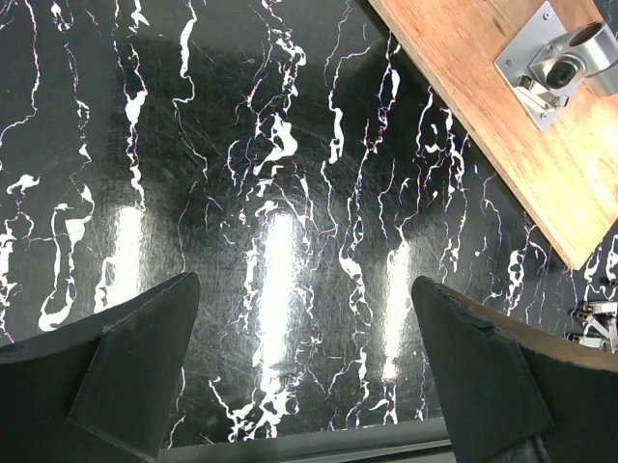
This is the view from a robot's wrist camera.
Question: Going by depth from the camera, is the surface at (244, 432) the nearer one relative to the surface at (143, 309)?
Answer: Nope.

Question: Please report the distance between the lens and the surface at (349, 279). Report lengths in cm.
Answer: Roughly 38.0 cm.

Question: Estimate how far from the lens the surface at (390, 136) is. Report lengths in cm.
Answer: Roughly 37.8 cm.

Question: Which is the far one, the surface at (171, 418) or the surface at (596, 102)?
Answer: The surface at (596, 102).

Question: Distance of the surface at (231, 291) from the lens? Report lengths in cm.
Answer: Roughly 34.4 cm.

